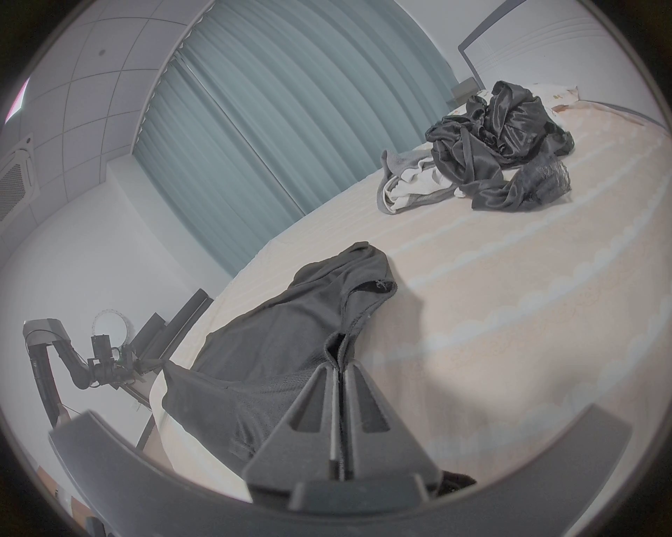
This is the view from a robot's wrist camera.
Q1. 200 centimeters: is the spot at (x=237, y=157) farther than that from the camera?
A: No
B: Yes
A1. A

Q2. How far is the spot at (x=434, y=268) from me, looking through this camera?
A: 37.2 centimeters
B: 18.6 centimeters
A2. B

Q3. Compute the depth of the spot at (x=467, y=385) in camera coordinates.
A: 41.7 centimeters
B: 8.9 centimeters
C: 19.3 centimeters
A3. B

Q4. Please tell me the depth of the spot at (x=249, y=200) as seen from the camera.
A: 920.9 centimeters
B: 517.4 centimeters
C: 163.3 centimeters
D: 290.7 centimeters
A4. C

Q5. Estimate how far the spot at (x=249, y=200) lies from the spot at (x=456, y=151) in the physical scene.
A: 183.5 centimeters
B: 345.0 centimeters
C: 648.7 centimeters
D: 97.6 centimeters
A5. A

